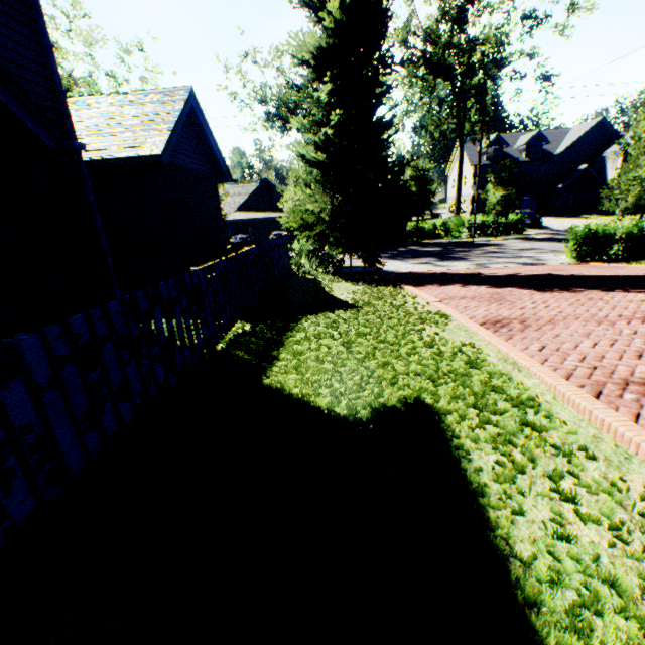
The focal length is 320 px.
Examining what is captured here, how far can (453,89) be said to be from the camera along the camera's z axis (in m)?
29.7

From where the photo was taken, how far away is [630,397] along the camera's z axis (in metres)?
3.37

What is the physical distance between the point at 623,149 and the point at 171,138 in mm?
24224

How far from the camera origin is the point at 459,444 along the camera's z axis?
8.88 ft

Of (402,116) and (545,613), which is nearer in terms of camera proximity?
(545,613)

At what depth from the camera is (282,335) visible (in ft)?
18.6

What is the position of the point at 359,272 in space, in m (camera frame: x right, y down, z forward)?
(2.02, -2.73, 17.67)

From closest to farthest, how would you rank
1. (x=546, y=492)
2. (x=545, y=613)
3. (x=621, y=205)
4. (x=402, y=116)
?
1. (x=545, y=613)
2. (x=546, y=492)
3. (x=621, y=205)
4. (x=402, y=116)

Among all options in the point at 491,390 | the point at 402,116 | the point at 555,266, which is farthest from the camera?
the point at 402,116

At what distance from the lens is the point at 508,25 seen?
25.7 meters

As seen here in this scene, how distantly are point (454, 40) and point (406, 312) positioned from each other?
30234 mm

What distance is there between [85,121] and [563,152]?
52.9 metres

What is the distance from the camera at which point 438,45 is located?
26750mm

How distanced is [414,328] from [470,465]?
11.4 feet

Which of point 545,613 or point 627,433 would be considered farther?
point 627,433

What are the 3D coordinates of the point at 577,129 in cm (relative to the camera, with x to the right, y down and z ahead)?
(3414, -2579, 4309)

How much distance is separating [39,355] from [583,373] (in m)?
5.36

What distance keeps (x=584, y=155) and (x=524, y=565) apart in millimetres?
56808

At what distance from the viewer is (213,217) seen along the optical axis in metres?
12.7

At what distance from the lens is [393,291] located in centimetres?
1007

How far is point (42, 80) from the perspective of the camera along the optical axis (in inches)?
219

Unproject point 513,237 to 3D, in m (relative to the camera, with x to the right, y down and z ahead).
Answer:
(17.22, -7.68, 29.08)

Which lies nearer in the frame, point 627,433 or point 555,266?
point 627,433
